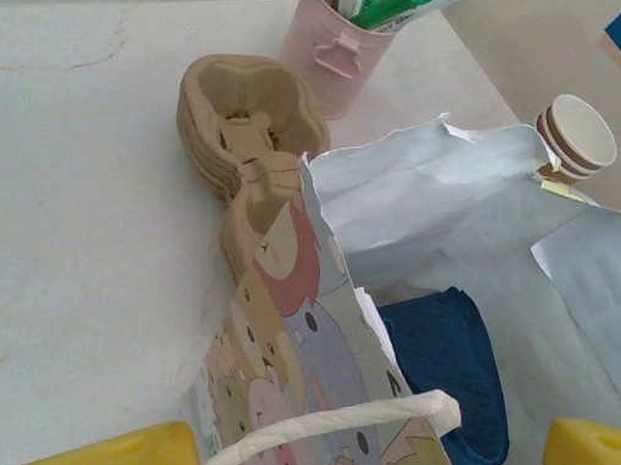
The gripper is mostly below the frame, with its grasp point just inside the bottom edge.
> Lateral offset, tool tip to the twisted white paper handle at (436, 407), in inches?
right 0.6 in
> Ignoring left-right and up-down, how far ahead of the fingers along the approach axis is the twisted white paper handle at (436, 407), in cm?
about 1.2 cm
